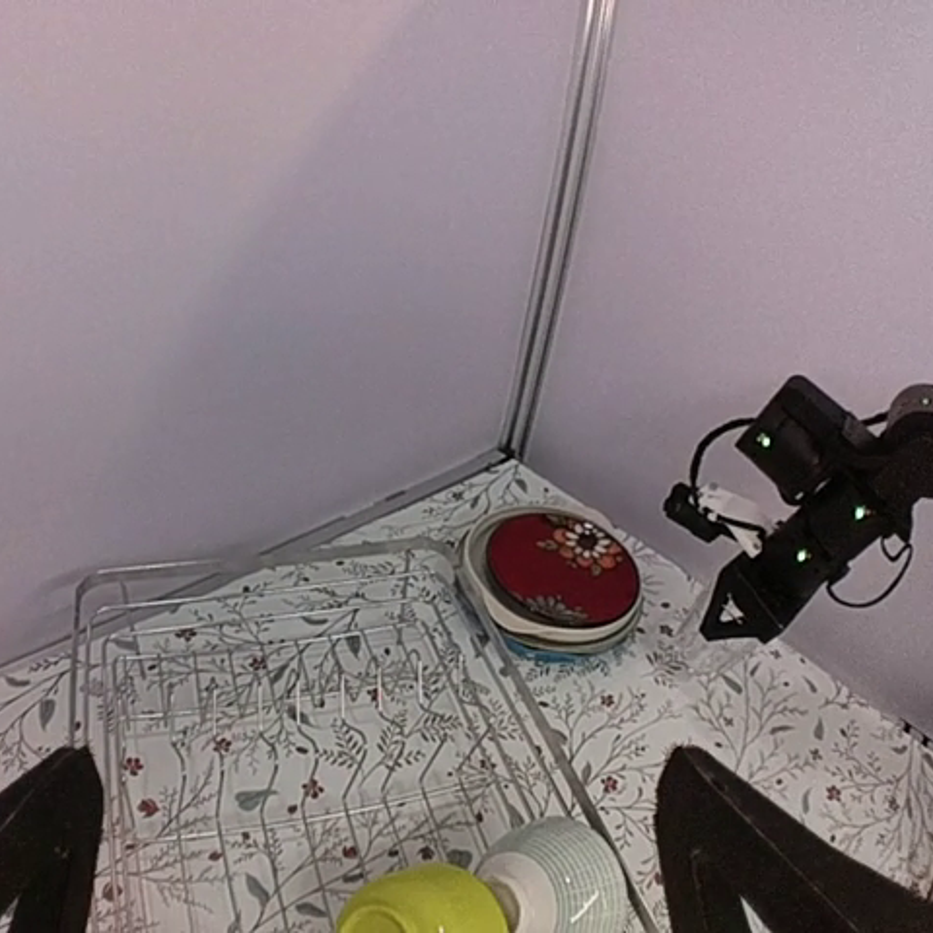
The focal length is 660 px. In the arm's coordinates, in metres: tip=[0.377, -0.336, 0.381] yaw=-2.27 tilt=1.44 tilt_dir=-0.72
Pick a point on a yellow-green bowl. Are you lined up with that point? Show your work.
Yellow-green bowl: pixel (428, 898)
Spot straight below the gripper: below the image
Error right in the image ≈ 0.059 m
Error up in the image ≈ 0.076 m
Image right, in the arm's axes = (cos(yaw), sin(yaw)) = (cos(-2.27), sin(-2.27)) = (-0.644, -0.765)
Image up, in the arm's axes = (-sin(yaw), cos(yaw)) = (0.765, -0.644)
Move = error right * image right + error up * image up = 0.059 * (-0.644, -0.765) + 0.076 * (0.765, -0.644) = (0.020, -0.094) m
Goal = tip + move = (0.377, -0.336) + (0.020, -0.094) = (0.397, -0.430) m
Distance to move = sqrt(0.020^2 + (-0.094)^2) = 0.096 m
Lined up (within 0.02 m)? 0.096 >= 0.02, so no
